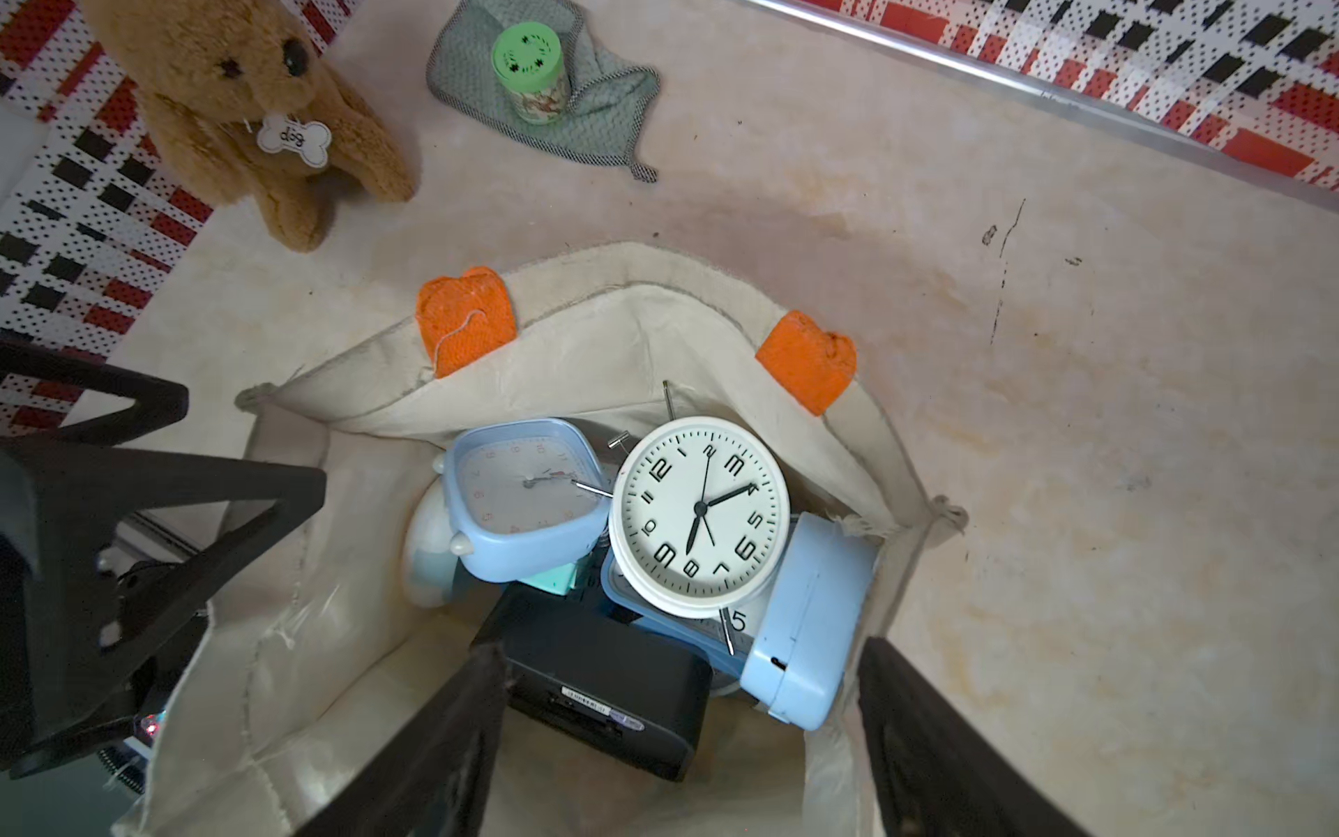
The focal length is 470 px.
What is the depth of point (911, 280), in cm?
44.1
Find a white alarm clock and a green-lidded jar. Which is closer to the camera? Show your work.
White alarm clock: pixel (699, 515), depth ≈ 27.1 cm
Green-lidded jar: pixel (527, 65), depth ≈ 45.0 cm
Compare the depths: 27.1 < 45.0
Closer: white alarm clock
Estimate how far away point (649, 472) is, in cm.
28.0
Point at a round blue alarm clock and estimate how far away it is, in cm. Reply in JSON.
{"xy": [527, 521], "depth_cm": 26.2}
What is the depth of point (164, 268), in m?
0.482
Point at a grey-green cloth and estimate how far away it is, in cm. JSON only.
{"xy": [616, 88], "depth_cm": 49.0}
